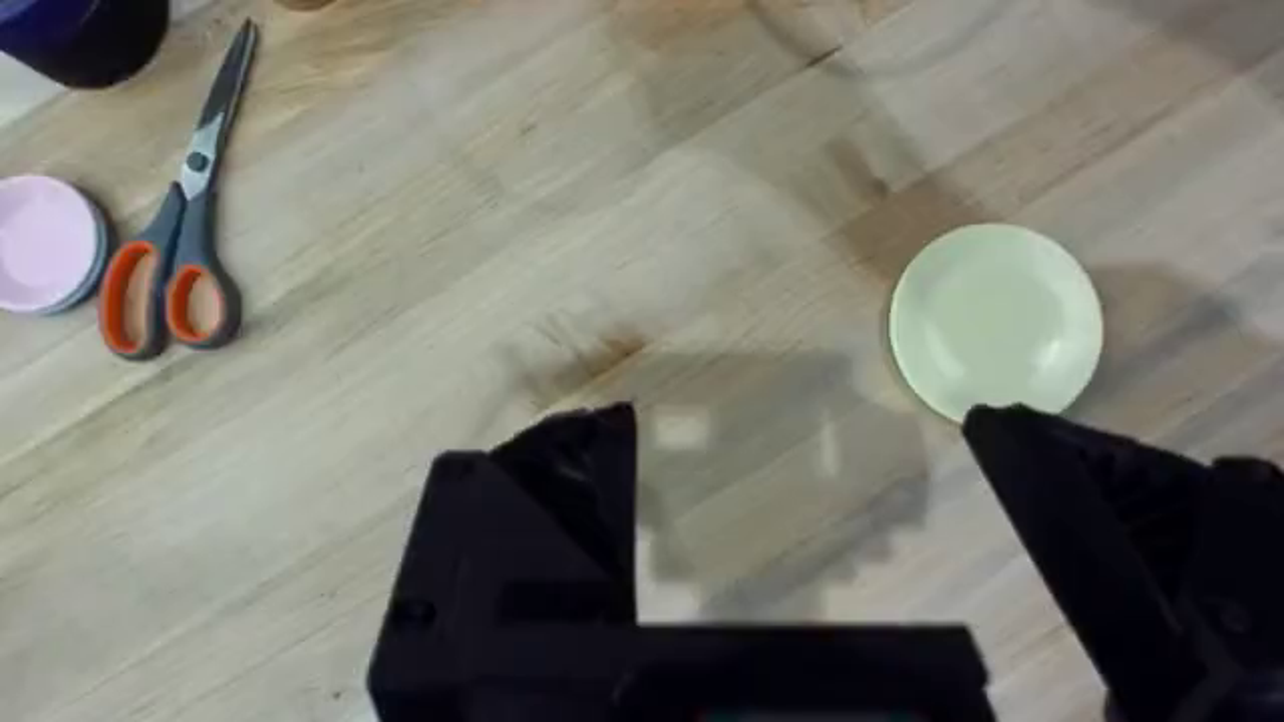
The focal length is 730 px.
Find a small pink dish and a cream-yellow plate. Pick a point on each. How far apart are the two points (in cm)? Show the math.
Small pink dish: pixel (43, 245), depth ≈ 42.3 cm
Cream-yellow plate: pixel (998, 319), depth ≈ 40.5 cm
Difference across the image ≈ 54.6 cm
Depth difference = 42.3 - 40.5 = 1.8 cm
Total distance = √(difference across the image² + depth difference²) = √(54.6² + 1.8²) = 54.6 cm
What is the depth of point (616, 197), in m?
0.42
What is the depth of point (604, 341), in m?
0.42
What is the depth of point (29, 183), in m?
0.42
